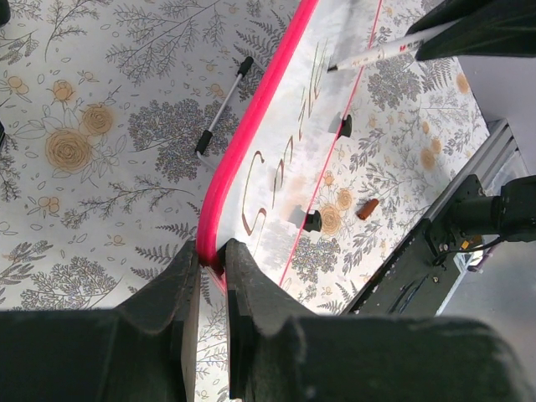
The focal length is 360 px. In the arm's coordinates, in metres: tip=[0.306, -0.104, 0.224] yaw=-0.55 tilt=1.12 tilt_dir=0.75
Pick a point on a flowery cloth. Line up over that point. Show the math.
Flowery cloth: pixel (51, 230)
Where the gripper would land: (110, 261)
Offset right in the image ≈ -0.052 m
Offset up in the image ≈ 0.026 m
Image right, in the arm's axes = (cos(yaw), sin(yaw)) = (cos(-0.55), sin(-0.55)) = (0.853, -0.523)
Image up, in the arm's axes = (-sin(yaw), cos(yaw)) = (0.523, 0.853)
Move = offset right × image right + offset up × image up = -0.052 × (0.853, -0.523) + 0.026 × (0.523, 0.853) = (-0.031, 0.049) m
New position = tip + move = (0.306, -0.104) + (-0.031, 0.049) = (0.275, -0.055) m
Distance to move = √((-0.031)² + 0.049²) = 0.058 m
Already lined up (within 0.02 m)? 0.058 ≥ 0.02, so no
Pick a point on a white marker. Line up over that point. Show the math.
White marker: pixel (409, 43)
Where the gripper would land: (110, 261)
Offset right in the image ≈ 0.130 m
Offset up in the image ≈ 0.132 m
Image right, in the arm's axes = (cos(yaw), sin(yaw)) = (cos(-0.55), sin(-0.55)) = (0.853, -0.523)
Image up, in the arm's axes = (-sin(yaw), cos(yaw)) = (0.523, 0.853)
Move = offset right × image right + offset up × image up = 0.130 × (0.853, -0.523) + 0.132 × (0.523, 0.853) = (0.180, 0.045) m
New position = tip + move = (0.306, -0.104) + (0.180, 0.045) = (0.486, -0.059) m
Distance to move = √(0.180² + 0.045²) = 0.186 m
Already lined up (within 0.02 m)? 0.186 ≥ 0.02, so no
